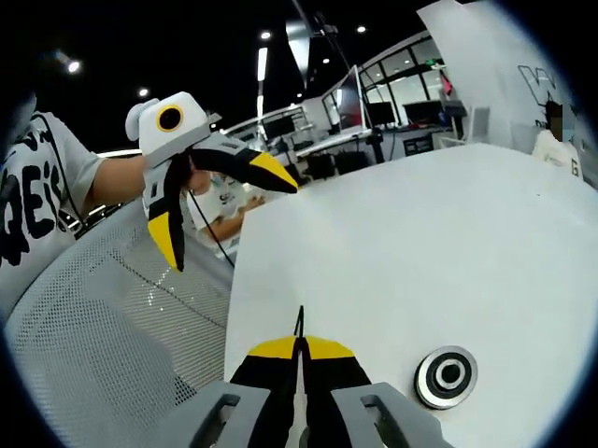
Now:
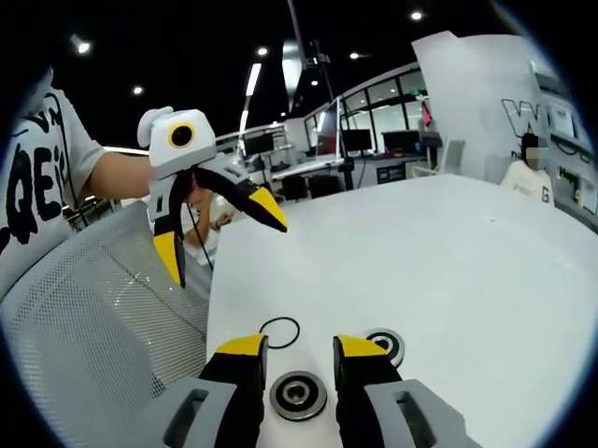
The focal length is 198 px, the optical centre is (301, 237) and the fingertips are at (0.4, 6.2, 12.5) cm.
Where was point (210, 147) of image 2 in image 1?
[203, 125]
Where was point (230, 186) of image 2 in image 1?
[228, 159]
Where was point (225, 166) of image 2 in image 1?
[222, 142]
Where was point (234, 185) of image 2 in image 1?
[233, 156]
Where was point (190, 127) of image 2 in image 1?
[177, 108]
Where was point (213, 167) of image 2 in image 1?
[209, 145]
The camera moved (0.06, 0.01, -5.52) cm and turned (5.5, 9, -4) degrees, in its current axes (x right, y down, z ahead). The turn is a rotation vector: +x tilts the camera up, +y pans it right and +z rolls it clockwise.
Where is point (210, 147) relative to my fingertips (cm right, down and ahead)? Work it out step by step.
In image 1: (203, 125)
Lens distortion: too large to triangulate
Estimated depth ≈ 17.8 cm
Right of the camera ≈ -9.6 cm
Down from the camera ≈ -9.6 cm
Offset = (right, down, depth) − fingertips = (-9.6, -9.6, 17.8) − (0.4, 6.2, 12.5) = (-10.0, -15.8, 5.3) cm
Would closing now pinch that exact spot? no
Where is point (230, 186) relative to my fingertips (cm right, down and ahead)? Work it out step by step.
In image 1: (228, 159)
Lens distortion: small
Corrected for the turn = (228, 159) rotated by (-5.5, -9, 4) degrees = (199, 169)
Disparity in x = 199 − 230 = -31 px
Pixels from centre = 199 − 301 = -102 px
Depth = (focal length × move right − pixels from centre × move ahead) / disparity = (198 × 0.06 − (-102) × (-5.52)) / (-31) = (11.88 − 563.04) / (-31) = -551.16 / (-31) = 17.8 cm
Right of the camera ≈ -6.8 cm
Down from the camera ≈ -5.0 cm
Offset = (right, down, depth) − fingertips = (-6.8, -5.0, 17.8) − (0.4, 6.2, 12.5) = (-7.2, -11.2, 5.3) cm
Would closing now pinch that exact spot? no
